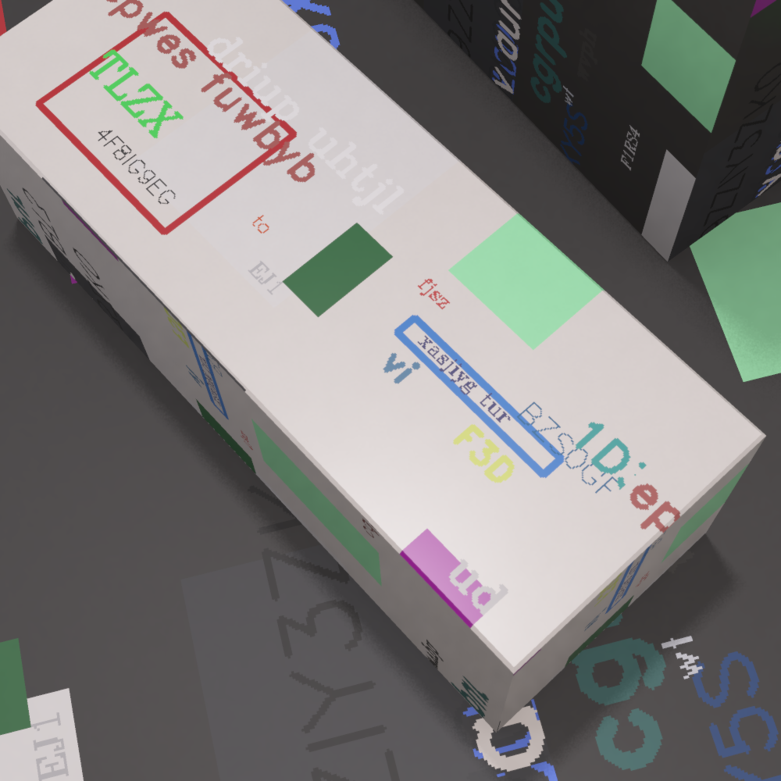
**Question:** How far into the scene is the point at x=522, y=698, counting from the camera?
(1) 57.5 cm
(2) 107.3 cm
(3) 30.8 cm
**Answer:** (3) 30.8 cm

**Question:** How far into the scene is the point at x=680, y=174, counting from the camera?
(1) 16.2 cm
(2) 23.4 cm
(3) 33.9 cm
(4) 11.2 cm
**Answer:** (3) 33.9 cm

**Question:** How far into the scene is the point at x=193, y=390, counting from the camera?
(1) 34.0 cm
(2) 15.5 cm
**Answer:** (1) 34.0 cm

**Question:** How far into the scene is the box seen at x=366, y=327, counting from the camera?
(1) 29.2 cm
(2) 58.2 cm
**Answer:** (1) 29.2 cm

**Question:** How far into the scene is the point at x=346, y=169, counting from the camera?
(1) 30.8 cm
(2) 16.5 cm
**Answer:** (1) 30.8 cm

